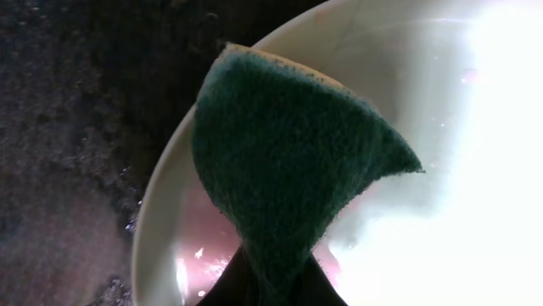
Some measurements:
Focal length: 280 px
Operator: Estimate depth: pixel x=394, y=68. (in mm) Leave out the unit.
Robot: 82
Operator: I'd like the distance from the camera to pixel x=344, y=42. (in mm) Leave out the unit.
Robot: 78
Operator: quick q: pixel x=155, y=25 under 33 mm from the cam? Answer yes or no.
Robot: no
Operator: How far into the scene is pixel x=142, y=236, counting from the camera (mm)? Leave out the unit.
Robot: 93
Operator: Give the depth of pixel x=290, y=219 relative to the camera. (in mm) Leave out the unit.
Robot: 67
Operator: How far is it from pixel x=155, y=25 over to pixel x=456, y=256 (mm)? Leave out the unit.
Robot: 131
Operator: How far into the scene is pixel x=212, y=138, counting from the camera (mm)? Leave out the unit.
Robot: 68
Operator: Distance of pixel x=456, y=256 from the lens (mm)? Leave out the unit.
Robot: 103
